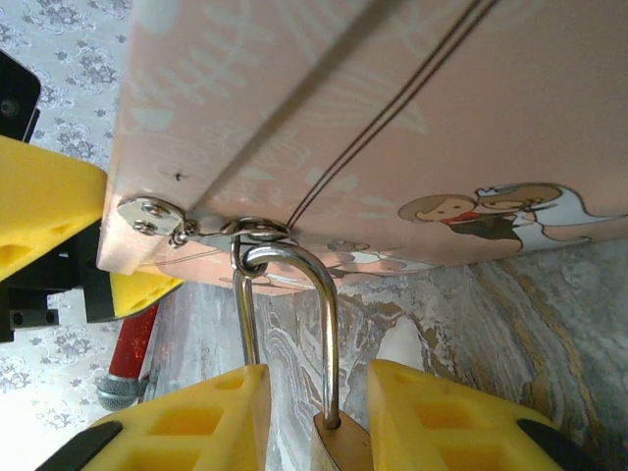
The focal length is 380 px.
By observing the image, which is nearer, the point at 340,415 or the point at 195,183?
the point at 195,183

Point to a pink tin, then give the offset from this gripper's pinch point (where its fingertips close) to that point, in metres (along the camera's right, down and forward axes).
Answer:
(392,118), offset (0.009, -0.051, -0.045)

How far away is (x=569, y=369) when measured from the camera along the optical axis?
0.241 feet

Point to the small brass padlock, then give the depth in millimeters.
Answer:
(339, 446), 103 millimeters

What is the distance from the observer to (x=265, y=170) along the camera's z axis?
2.54 inches

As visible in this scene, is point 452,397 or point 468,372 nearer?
point 452,397

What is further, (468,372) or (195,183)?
(468,372)

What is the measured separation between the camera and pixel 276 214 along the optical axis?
83 millimetres

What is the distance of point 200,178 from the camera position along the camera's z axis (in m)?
0.070

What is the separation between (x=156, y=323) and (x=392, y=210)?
0.500 m

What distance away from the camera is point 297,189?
2.76 inches

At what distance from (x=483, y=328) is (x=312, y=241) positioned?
1.84 inches

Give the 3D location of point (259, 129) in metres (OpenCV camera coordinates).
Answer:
(-0.008, -0.015, 0.054)

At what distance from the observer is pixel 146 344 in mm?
496

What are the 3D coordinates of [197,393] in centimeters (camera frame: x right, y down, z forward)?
(-2.3, 3.1, 7.4)

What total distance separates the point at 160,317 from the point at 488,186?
0.514 m

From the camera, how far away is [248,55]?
4.1 cm

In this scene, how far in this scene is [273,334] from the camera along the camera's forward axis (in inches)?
7.62

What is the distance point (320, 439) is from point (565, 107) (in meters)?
0.100
